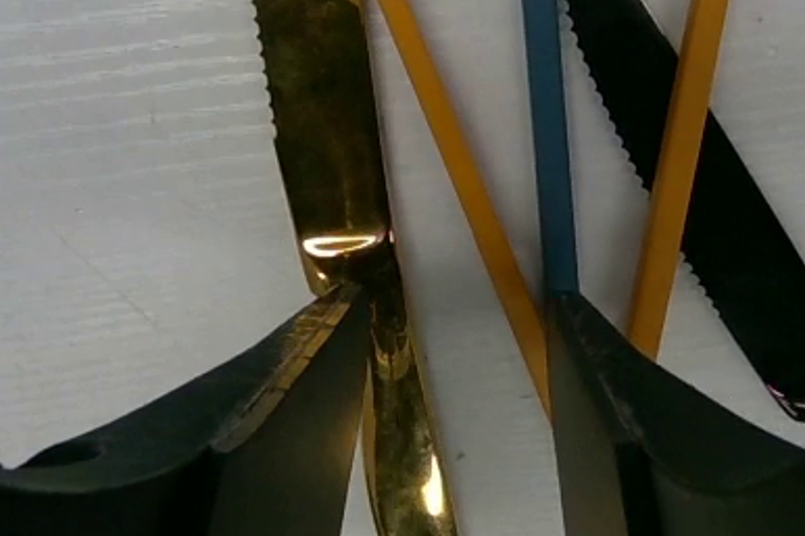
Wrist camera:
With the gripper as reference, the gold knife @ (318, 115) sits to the left.
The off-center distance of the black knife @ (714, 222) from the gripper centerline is 0.05 metres right.
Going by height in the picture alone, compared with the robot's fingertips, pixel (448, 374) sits lower.
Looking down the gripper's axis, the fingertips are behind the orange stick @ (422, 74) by 0.03 metres.
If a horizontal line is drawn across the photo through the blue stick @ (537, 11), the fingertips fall below it.
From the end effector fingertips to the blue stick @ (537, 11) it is 0.05 metres.
